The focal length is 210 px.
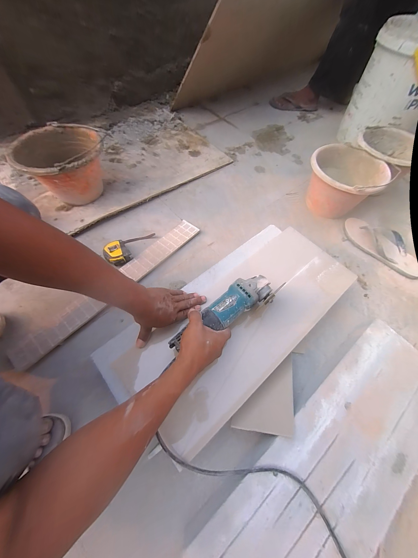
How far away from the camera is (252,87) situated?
1.211 m

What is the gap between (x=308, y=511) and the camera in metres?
0.345

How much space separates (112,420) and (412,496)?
61.1cm

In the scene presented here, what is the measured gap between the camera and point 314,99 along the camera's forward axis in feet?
3.755

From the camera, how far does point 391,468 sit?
37.5 cm

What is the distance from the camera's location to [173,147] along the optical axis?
931 mm

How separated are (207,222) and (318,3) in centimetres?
124.1

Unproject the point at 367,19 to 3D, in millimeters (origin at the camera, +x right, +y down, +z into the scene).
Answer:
(649, -1058, 859)

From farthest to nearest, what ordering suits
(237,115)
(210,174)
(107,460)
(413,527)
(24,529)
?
1. (237,115)
2. (210,174)
3. (413,527)
4. (107,460)
5. (24,529)

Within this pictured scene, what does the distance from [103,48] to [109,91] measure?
141 mm

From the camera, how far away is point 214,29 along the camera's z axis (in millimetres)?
729

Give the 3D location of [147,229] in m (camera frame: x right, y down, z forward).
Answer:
(-0.208, -0.168, 0.715)

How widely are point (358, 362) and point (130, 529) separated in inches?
21.44

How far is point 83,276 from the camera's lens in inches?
11.55

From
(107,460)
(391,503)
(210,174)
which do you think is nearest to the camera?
(107,460)

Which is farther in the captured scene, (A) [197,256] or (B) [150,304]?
(A) [197,256]

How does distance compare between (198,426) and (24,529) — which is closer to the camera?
(24,529)

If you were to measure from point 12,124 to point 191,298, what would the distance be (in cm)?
103.9

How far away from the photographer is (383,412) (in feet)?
1.363

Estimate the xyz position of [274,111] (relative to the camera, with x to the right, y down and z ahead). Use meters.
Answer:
(0.360, -0.910, 1.145)

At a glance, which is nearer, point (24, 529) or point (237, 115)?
point (24, 529)

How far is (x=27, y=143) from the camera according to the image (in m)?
0.657

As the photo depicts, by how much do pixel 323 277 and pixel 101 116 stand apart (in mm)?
1185
